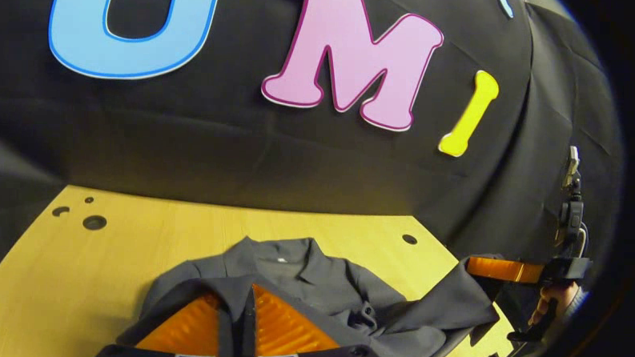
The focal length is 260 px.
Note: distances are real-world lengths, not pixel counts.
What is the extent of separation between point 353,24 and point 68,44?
49.0cm

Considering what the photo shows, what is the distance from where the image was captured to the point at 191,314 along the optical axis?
0.094 m

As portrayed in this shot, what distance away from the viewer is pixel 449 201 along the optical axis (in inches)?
33.22

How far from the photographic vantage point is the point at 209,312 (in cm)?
9.8

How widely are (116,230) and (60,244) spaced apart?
0.129 metres

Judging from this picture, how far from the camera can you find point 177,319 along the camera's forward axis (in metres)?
0.086

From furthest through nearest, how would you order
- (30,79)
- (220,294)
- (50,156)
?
(50,156) > (30,79) > (220,294)

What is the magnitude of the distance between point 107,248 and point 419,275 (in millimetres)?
709

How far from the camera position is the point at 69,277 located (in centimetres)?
23.7

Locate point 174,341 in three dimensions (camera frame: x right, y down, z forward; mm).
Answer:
(-49, 75, 70)

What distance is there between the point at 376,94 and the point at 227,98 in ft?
0.959

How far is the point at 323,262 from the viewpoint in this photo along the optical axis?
524 mm

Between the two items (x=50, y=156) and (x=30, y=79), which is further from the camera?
(x=50, y=156)

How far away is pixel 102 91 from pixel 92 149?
0.152m

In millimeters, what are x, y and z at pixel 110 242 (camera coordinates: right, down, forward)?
(-376, 146, 352)

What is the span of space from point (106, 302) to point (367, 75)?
633 millimetres

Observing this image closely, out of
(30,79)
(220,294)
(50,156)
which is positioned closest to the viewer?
(220,294)

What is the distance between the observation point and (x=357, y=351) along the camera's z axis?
0.246 feet

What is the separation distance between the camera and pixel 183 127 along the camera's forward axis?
1.340ft

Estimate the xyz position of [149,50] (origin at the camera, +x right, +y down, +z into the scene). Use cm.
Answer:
(-24.0, -23.2, 28.5)

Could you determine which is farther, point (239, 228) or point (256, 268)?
point (239, 228)

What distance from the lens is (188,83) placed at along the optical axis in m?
0.356

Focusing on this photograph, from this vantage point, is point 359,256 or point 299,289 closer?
point 299,289
